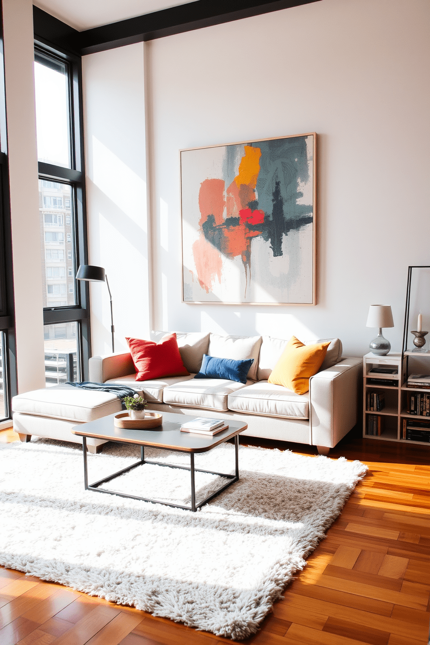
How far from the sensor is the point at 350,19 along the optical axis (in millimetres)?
4520

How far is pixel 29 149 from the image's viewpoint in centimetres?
502

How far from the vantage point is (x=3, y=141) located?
479 centimetres

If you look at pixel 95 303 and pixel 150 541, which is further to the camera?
pixel 95 303

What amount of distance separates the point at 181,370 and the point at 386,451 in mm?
1962

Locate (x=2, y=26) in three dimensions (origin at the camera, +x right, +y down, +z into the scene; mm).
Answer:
(-1921, -2673, 4699)

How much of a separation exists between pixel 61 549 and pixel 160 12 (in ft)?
16.2

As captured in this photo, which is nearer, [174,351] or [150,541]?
[150,541]

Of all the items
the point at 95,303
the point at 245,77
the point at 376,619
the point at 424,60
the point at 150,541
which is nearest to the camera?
the point at 376,619

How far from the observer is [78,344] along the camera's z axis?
19.7 feet

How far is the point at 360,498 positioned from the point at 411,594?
3.23 feet

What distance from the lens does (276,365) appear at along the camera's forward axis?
14.6 ft

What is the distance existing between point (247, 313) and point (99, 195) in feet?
7.27

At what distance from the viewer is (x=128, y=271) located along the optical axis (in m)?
5.76

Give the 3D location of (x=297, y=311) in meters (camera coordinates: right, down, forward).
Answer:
(0.79, -0.11, 4.96)

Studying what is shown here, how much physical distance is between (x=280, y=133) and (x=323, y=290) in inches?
60.6

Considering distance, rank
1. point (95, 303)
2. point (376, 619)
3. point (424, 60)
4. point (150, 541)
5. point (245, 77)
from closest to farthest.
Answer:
point (376, 619)
point (150, 541)
point (424, 60)
point (245, 77)
point (95, 303)

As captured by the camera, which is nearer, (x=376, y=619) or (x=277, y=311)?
(x=376, y=619)

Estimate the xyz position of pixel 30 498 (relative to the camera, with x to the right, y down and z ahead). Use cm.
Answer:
(-113, 108, 319)

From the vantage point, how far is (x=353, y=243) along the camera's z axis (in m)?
4.67

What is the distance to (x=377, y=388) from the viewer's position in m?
4.49

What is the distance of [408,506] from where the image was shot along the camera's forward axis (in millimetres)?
3043

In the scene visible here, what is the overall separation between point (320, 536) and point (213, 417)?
1691 millimetres
